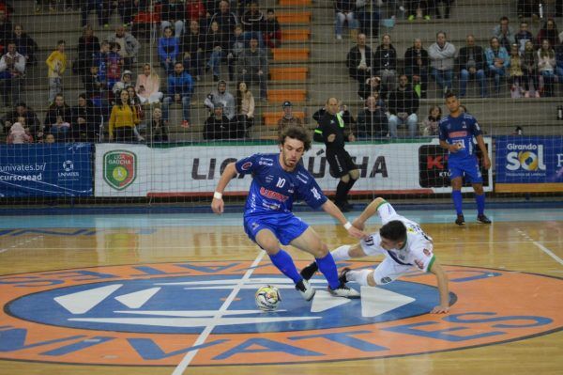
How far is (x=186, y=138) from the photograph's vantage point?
2009 cm

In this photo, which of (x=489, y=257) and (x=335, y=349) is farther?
(x=489, y=257)

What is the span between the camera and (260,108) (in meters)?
20.8

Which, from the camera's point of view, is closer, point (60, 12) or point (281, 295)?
point (281, 295)

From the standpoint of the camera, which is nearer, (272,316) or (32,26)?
(272,316)

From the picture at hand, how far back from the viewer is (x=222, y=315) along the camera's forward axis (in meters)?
7.30

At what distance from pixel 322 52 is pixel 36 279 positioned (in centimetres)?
1428

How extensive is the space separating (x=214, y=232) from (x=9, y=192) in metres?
6.60

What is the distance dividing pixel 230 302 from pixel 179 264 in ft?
9.24

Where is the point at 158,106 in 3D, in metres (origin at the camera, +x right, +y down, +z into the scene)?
(-3.03, -1.98, 20.11)

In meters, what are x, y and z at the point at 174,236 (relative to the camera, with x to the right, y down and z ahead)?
(-1.82, 0.83, 13.86)

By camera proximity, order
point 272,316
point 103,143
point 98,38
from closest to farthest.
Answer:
1. point 272,316
2. point 103,143
3. point 98,38

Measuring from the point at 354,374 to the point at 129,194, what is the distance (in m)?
13.6

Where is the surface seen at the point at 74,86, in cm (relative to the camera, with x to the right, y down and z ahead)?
(-552, -268, 2184)

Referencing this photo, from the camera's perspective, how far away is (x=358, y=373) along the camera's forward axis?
5402 millimetres

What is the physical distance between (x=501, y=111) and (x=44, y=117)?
11472 mm

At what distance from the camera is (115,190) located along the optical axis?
18.3 meters

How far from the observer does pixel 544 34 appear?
21.2 m

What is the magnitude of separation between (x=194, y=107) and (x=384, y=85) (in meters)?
4.77

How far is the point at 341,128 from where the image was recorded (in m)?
16.6

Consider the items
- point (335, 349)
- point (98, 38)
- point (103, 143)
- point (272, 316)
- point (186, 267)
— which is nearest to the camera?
point (335, 349)

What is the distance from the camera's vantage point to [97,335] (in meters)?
6.56

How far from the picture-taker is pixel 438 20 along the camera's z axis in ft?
73.0
